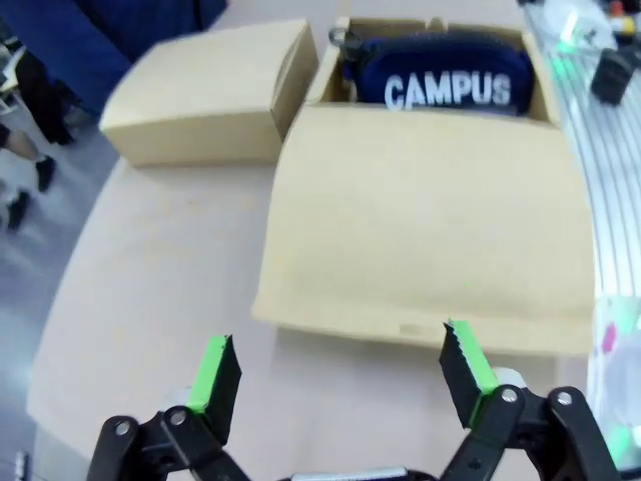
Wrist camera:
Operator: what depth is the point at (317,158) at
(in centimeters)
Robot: approximately 28.7 cm
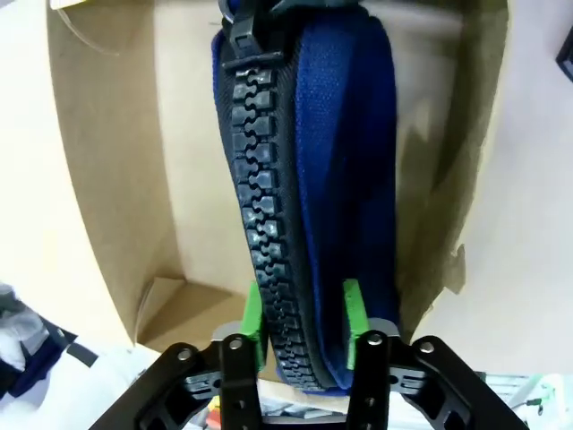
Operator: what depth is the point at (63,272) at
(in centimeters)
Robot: approximately 18.7 cm
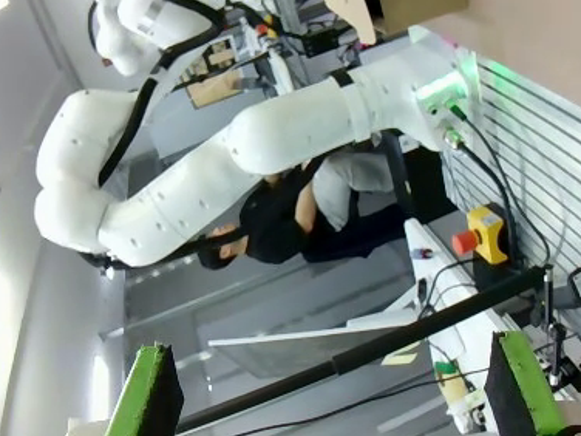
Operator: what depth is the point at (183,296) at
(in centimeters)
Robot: approximately 456.5 cm
